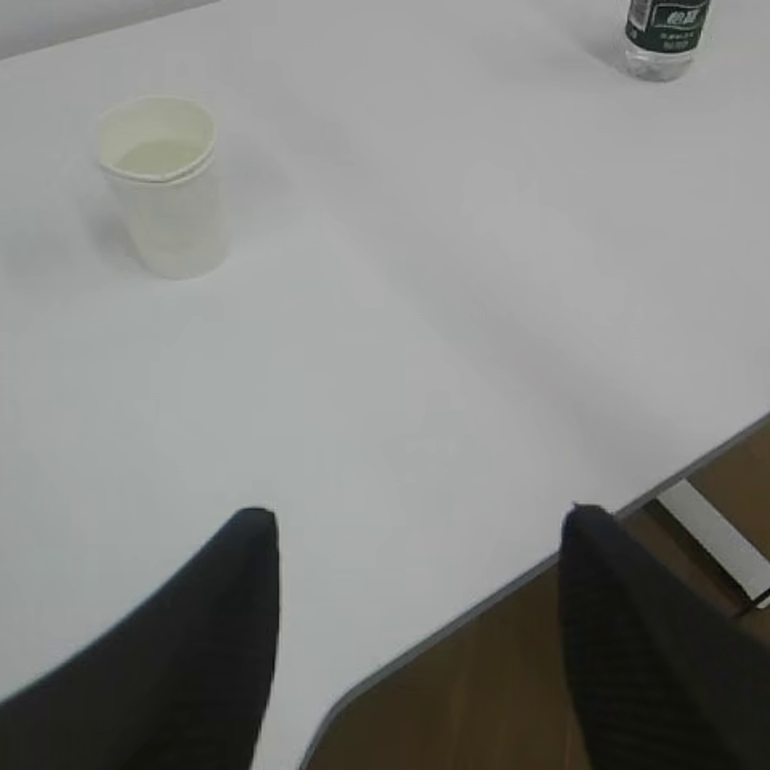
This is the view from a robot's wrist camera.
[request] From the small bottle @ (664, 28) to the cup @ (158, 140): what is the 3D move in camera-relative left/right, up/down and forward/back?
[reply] left: 340mm; down: 123mm; back: 139mm
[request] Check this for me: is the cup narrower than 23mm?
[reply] no
